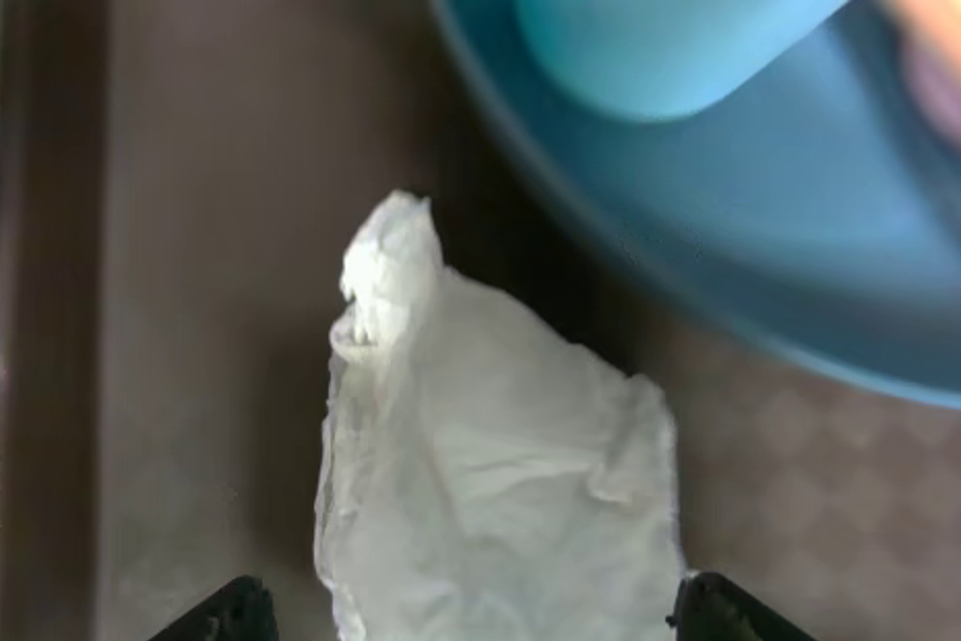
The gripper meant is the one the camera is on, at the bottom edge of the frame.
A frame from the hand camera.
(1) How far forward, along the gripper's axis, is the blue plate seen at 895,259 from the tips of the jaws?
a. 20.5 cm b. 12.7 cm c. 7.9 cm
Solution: c
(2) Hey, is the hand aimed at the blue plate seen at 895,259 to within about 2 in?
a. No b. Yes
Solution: a
